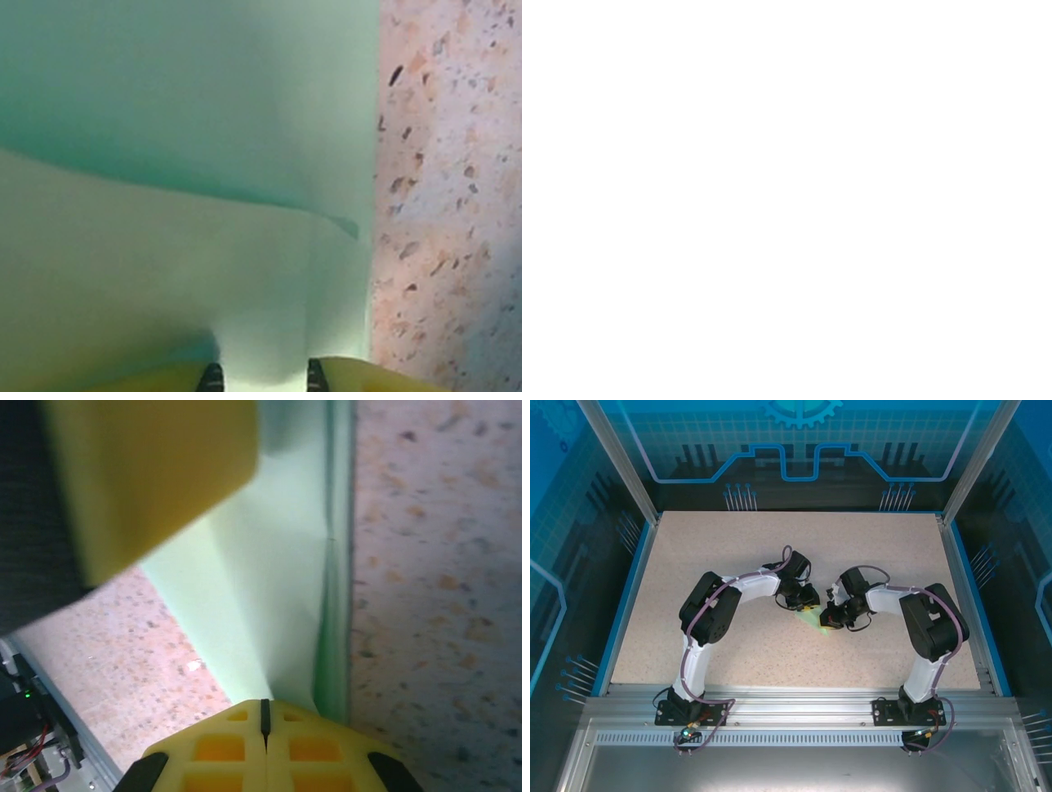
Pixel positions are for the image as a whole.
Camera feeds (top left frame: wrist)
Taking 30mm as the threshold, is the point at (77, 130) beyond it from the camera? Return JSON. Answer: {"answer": true}
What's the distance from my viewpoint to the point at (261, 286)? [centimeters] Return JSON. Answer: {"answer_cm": 9.2}
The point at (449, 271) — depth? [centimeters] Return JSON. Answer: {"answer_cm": 11.7}
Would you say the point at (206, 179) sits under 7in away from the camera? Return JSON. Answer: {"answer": true}
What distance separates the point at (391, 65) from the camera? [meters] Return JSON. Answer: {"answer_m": 0.088}
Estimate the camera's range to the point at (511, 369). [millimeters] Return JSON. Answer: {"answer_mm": 147}
